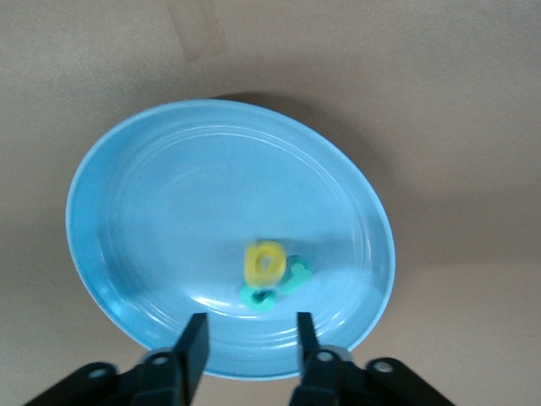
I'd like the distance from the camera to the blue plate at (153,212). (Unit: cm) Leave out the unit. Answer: 20.7
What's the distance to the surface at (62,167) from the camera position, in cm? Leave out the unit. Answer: 20.5
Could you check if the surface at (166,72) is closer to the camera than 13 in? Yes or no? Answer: Yes.
